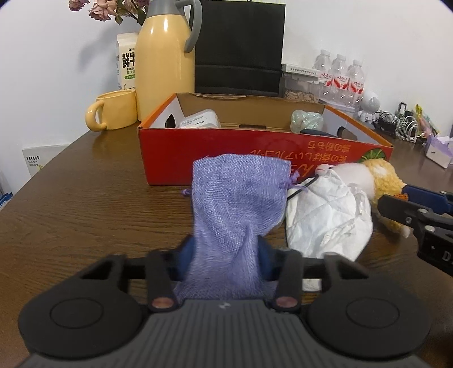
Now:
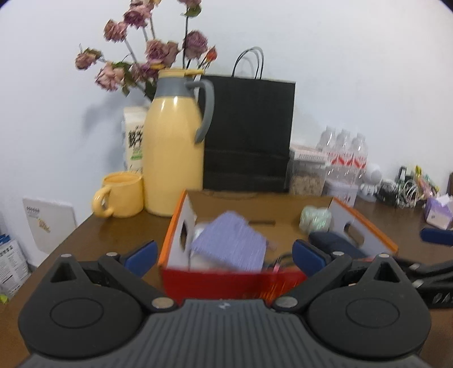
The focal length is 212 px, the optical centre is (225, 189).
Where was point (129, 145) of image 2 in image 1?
[123, 66]
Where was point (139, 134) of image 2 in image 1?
[132, 54]
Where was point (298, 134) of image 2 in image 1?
[292, 56]
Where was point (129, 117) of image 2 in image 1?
[122, 41]
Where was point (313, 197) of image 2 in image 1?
[305, 102]
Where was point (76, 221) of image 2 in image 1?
hidden
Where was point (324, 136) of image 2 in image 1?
[319, 60]
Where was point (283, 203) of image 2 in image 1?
[274, 107]
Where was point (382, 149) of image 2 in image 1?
[380, 80]
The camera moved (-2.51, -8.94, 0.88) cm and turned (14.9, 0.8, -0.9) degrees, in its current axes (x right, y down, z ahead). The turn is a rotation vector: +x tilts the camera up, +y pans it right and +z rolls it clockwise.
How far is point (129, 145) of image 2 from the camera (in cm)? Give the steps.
Match in image 1: (123, 66)
Lens distortion: too large to triangulate
Estimated depth ≈ 48.0 cm
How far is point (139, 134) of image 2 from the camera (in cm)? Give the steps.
Match in image 1: (132, 54)
Lens distortion: too large to triangulate
Estimated depth ≈ 47.8 cm
